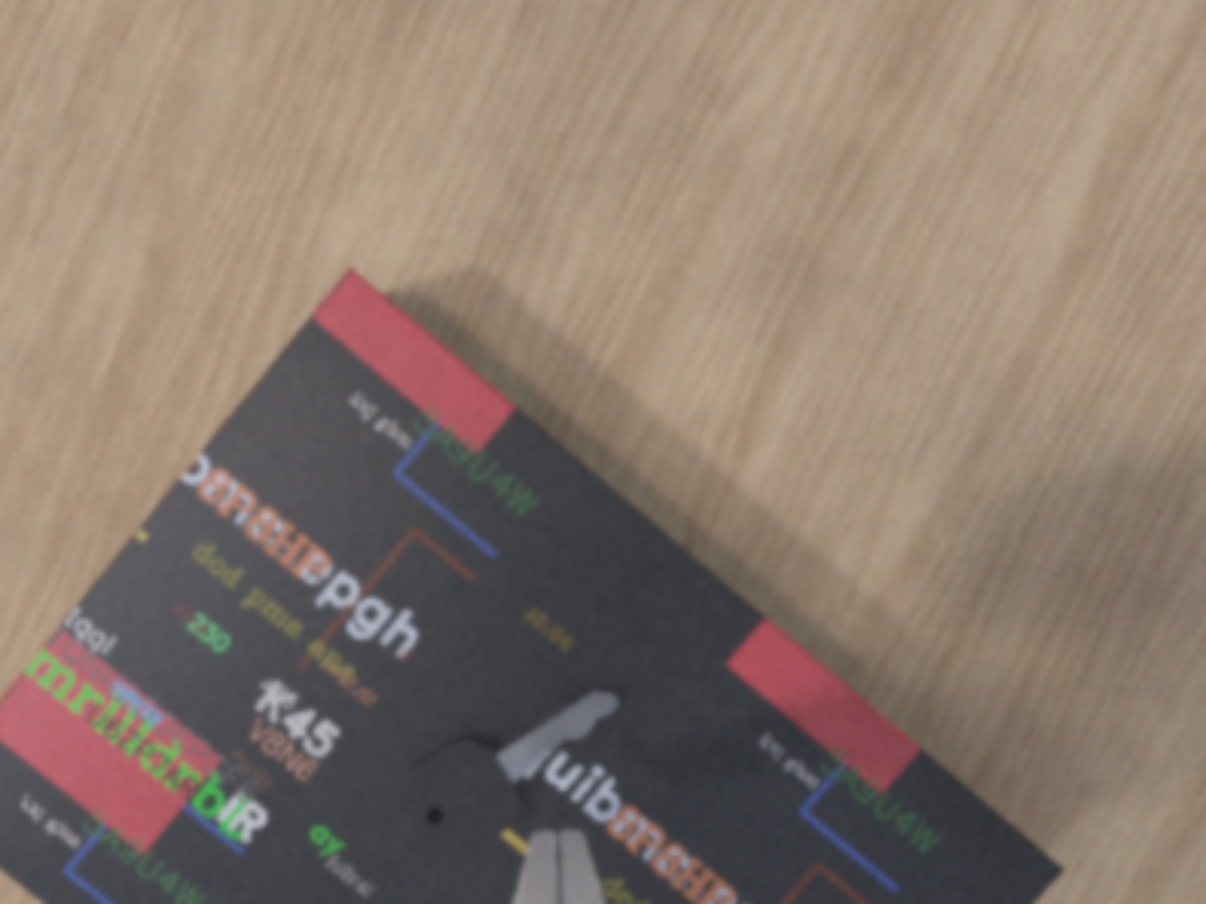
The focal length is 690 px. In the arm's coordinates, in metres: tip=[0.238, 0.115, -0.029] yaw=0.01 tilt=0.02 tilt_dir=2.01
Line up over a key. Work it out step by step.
Key: pixel (486, 777)
Spot straight below the gripper: (556, 785)
Gap right in the picture ≈ -0.015 m
Gap up in the picture ≈ 0.003 m
Picture right, in the arm's axes = (cos(yaw), sin(yaw)) = (cos(0.01), sin(0.01)) = (1.000, 0.010)
Picture up, in the arm's axes = (-sin(yaw), cos(yaw)) = (-0.010, 1.000)
Move = gap right × picture right + gap up × picture up = -0.015 × (1.000, 0.010) + 0.003 × (-0.010, 1.000) = (-0.015, 0.003) m
New position = tip + move = (0.238, 0.115) + (-0.015, 0.003) = (0.223, 0.118) m
Distance to move = √((-0.015)² + 0.003²) = 0.015 m
Lined up before moving (within 0.02 m)? 0.015 < 0.02, so yes
